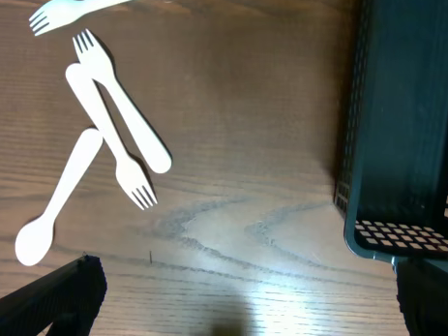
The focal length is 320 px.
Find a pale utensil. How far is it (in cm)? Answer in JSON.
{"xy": [34, 238], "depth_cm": 32.3}
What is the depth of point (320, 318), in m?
0.329
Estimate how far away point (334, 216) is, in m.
0.321
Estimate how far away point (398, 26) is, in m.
0.306
